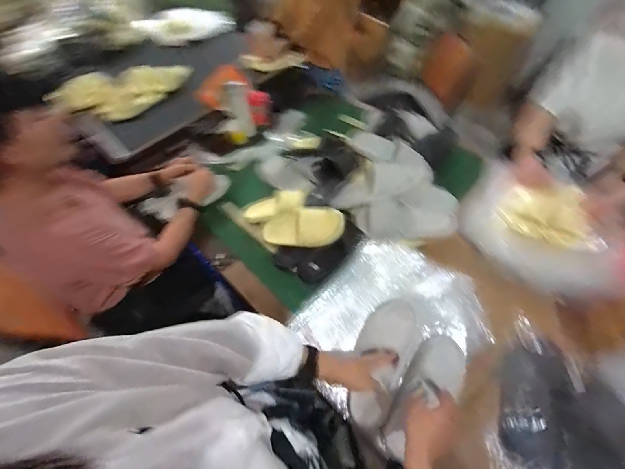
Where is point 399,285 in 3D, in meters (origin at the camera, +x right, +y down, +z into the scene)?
(0.235, 0.138, 0.739)

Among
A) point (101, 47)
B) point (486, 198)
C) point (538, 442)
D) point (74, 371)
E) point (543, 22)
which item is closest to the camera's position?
point (74, 371)

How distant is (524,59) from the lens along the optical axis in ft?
5.751

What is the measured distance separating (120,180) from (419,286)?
3.425 ft

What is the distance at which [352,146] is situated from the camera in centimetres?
92.2

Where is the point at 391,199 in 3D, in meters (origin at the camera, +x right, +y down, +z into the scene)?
(0.223, -0.098, 0.769)

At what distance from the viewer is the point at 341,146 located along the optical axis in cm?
93.0

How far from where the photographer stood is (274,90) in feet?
4.129

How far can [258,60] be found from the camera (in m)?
1.217

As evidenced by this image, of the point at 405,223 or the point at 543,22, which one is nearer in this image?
the point at 405,223

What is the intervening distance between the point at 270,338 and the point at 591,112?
1.193 m

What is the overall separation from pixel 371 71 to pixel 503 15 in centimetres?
84.9

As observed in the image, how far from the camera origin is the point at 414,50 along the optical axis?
84.95 inches

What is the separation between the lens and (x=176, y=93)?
1.219m

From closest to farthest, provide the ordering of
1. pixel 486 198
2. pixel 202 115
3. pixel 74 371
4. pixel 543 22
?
pixel 74 371 < pixel 486 198 < pixel 202 115 < pixel 543 22

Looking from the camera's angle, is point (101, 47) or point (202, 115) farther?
point (101, 47)

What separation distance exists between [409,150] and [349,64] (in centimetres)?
156.0

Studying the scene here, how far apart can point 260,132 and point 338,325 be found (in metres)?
0.863

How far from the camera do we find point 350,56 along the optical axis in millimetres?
1976

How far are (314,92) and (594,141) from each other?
3.416 feet

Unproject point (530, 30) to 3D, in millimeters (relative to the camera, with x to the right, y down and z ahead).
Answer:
(1350, -1262, 1688)

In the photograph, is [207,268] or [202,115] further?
[202,115]

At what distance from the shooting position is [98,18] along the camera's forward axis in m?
1.325
